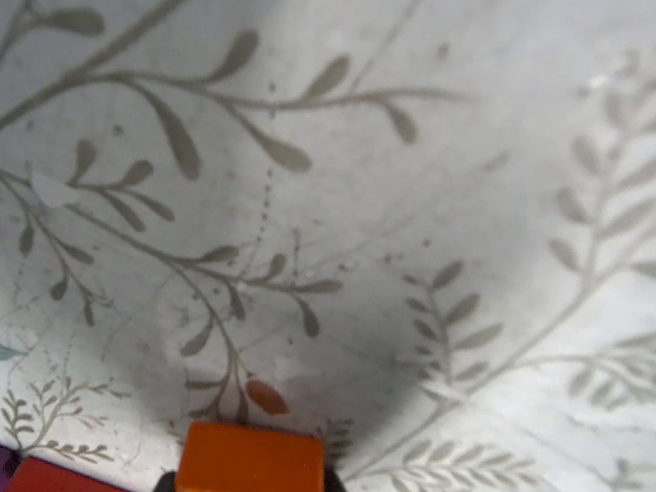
* **closer to camera (the spot at (x=98, y=459) vs the spot at (x=469, y=234)):** the spot at (x=469, y=234)
* **closer to camera (the spot at (x=131, y=190) vs the spot at (x=207, y=390)):** the spot at (x=131, y=190)
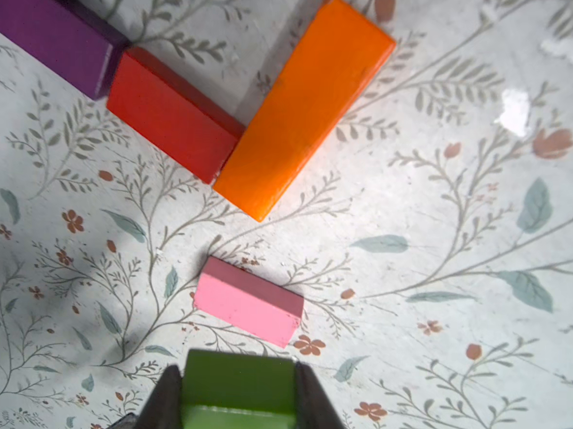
* **closer to camera (the spot at (x=77, y=308) vs the spot at (x=440, y=111)):** the spot at (x=440, y=111)
* **closer to camera (the spot at (x=297, y=354) vs the spot at (x=536, y=139)):** the spot at (x=536, y=139)
